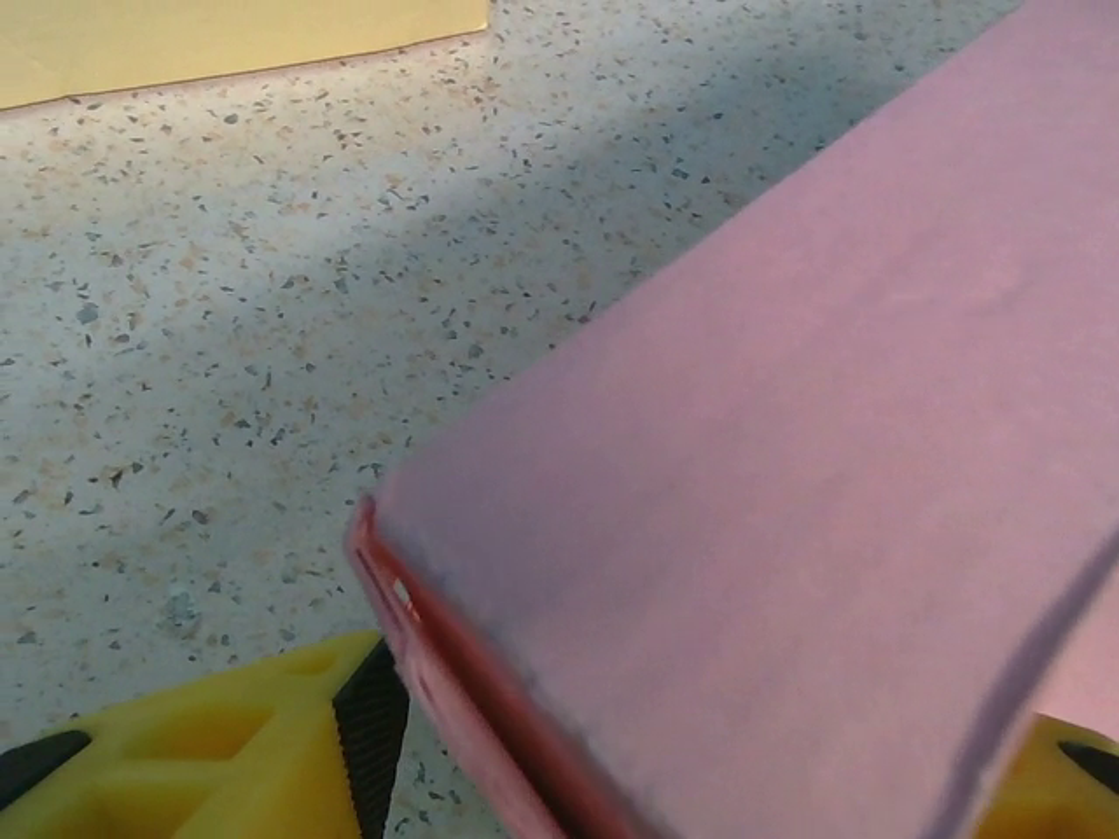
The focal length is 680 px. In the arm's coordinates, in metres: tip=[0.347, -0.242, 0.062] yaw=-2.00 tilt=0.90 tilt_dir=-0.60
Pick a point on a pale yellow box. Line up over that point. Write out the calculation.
Pale yellow box: pixel (63, 48)
Spot straight below the gripper: (517, 683)
Error right in the image ≈ -0.113 m
Error up in the image ≈ 0.134 m
Image right, in the arm's axes = (cos(yaw), sin(yaw)) = (cos(-2.00), sin(-2.00)) = (-0.416, -0.909)
Image up, in the arm's axes = (-sin(yaw), cos(yaw)) = (0.909, -0.416)
Move = error right × image right + error up × image up = -0.113 × (-0.416, -0.909) + 0.134 × (0.909, -0.416) = (0.169, 0.047) m
Goal = tip + move = (0.347, -0.242) + (0.169, 0.047) = (0.516, -0.195) m
Distance to move = √(0.169² + 0.047²) = 0.175 m
Lined up already (within 0.02 m)? 0.175 ≥ 0.02, so no
